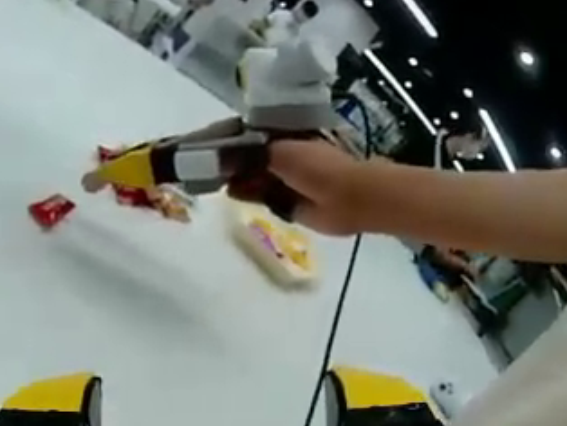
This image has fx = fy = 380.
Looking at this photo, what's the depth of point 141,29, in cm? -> 240.9 centimeters.
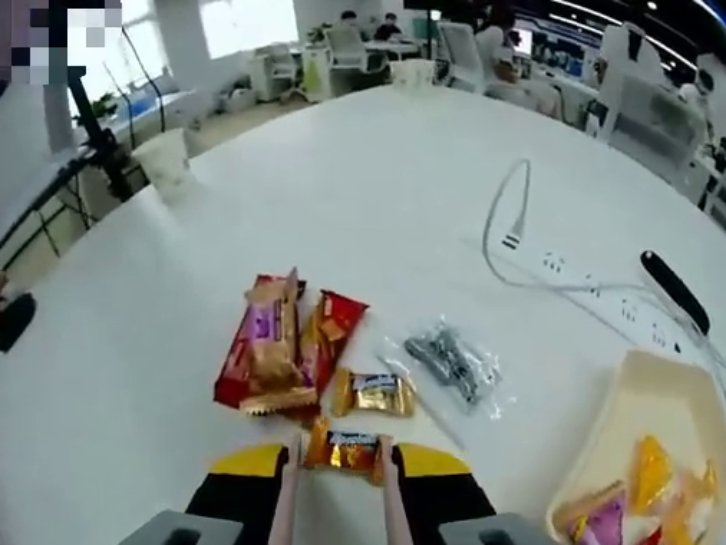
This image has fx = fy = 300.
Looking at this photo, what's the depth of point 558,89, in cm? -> 155.7 centimeters.
